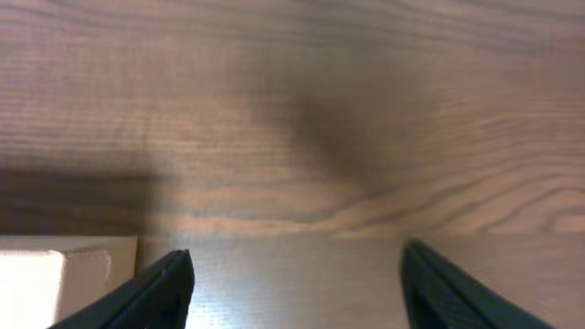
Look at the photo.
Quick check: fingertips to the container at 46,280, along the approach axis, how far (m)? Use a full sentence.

In the pointing direction, the distance still to close between the jaws and the container at 46,280 is 0.038m.

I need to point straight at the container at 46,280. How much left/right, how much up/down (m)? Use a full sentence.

For a straight-on approach to the container at 46,280, shift the end effector 0.124m to the left and 0.045m down.

